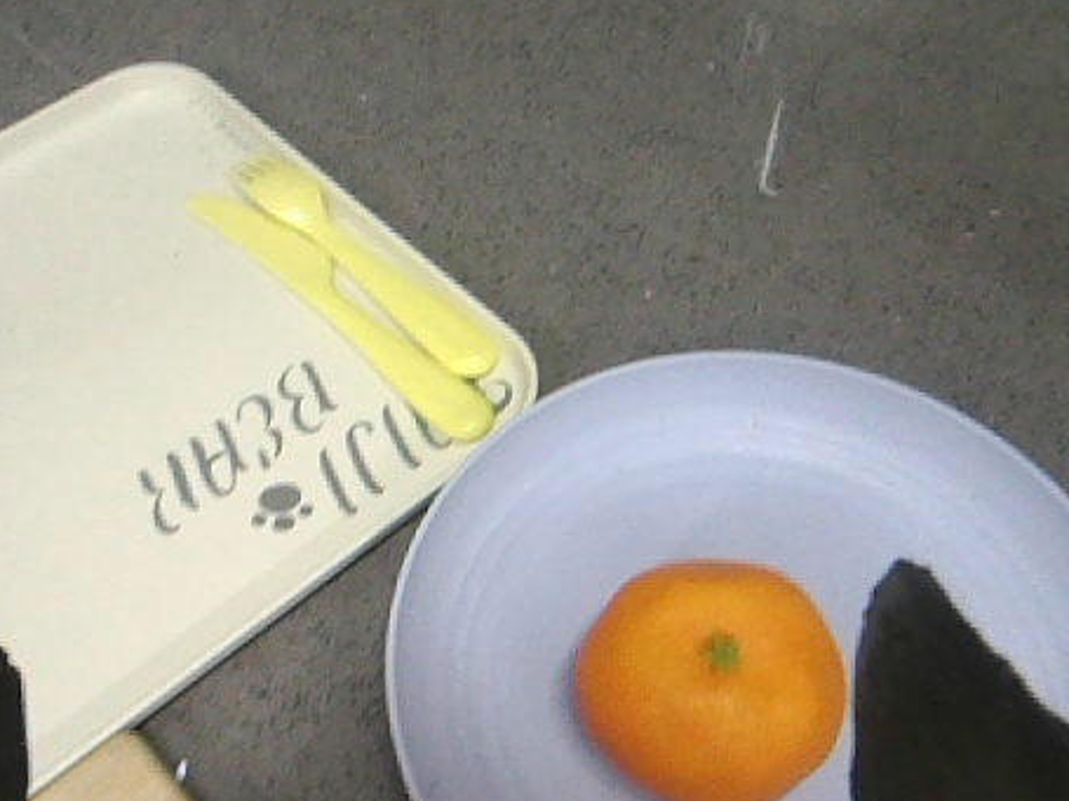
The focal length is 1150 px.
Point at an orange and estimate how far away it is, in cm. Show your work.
Position in the image: (710, 663)
Endpoints: (620, 589), (806, 775)
Size in pixels = √((806 − 620)² + (775 − 589)²) = 263 px
Real size ≈ 6.8 cm
Depth = focal length × real size ÷ size in pixels = 1150 × 6.8 ÷ 263 = 29.7 cm
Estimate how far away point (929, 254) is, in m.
0.457
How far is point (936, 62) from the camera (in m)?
0.519
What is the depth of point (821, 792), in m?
0.340
